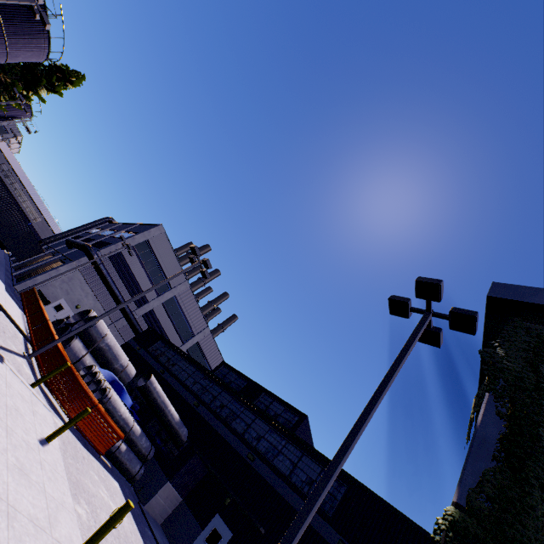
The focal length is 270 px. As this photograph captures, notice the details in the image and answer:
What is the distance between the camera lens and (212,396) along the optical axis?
66.1 feet

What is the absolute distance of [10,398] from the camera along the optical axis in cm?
759

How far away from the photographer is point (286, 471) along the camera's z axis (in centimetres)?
1438

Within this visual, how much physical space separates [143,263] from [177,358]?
44.2 ft

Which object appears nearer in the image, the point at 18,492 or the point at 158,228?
the point at 18,492

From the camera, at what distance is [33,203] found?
60.1 m

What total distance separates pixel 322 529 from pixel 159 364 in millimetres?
18310

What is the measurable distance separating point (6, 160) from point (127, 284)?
5143 centimetres

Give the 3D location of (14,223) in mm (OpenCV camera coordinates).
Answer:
(-23311, -4416, 24578)

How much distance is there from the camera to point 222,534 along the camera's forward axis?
14.3 m

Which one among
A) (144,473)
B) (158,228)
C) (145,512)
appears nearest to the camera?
(145,512)

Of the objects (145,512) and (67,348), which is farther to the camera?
(67,348)

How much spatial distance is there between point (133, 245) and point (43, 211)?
51.2 m

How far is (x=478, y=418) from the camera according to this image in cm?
529

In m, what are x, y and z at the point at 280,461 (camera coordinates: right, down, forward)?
(0.44, 10.36, 14.90)

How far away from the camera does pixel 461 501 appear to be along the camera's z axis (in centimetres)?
429

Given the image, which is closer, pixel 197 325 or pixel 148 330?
pixel 148 330

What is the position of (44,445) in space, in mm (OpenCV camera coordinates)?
(-6361, 4863, 7609)

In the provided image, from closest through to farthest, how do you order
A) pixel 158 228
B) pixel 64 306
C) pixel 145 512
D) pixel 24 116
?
1. pixel 145 512
2. pixel 64 306
3. pixel 158 228
4. pixel 24 116

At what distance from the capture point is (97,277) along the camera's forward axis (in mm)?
29609

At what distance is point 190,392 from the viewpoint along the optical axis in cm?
2089

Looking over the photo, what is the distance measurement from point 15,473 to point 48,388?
8.22 meters

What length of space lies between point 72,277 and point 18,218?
689cm
